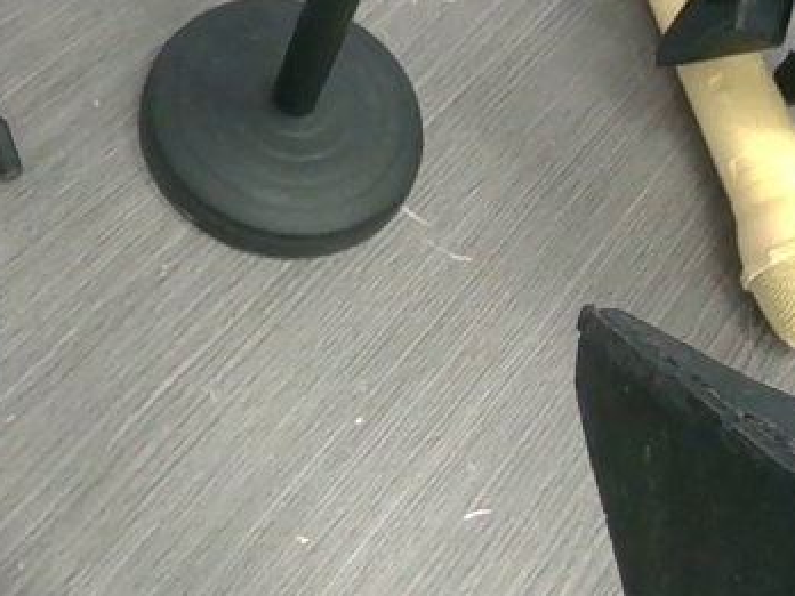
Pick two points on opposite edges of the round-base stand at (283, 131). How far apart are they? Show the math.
Actual size ≈ 10.6 cm
Opposite edges: (150, 77), (412, 184)
Size in pixels = √((412 - 150)² + (184 - 77)²) = 283 px
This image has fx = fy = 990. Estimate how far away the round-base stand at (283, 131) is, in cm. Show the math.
Distance from the camera = focal length × actual size / size in pixels = 990 × 10.6 / 283 = 37.1 cm
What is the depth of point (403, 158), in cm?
37.6
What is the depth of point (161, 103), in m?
0.363
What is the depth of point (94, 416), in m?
0.323
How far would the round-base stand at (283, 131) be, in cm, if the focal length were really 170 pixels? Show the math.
Distance from the camera = focal length × actual size / size in pixels = 170 × 10.6 / 283 = 6.4 cm
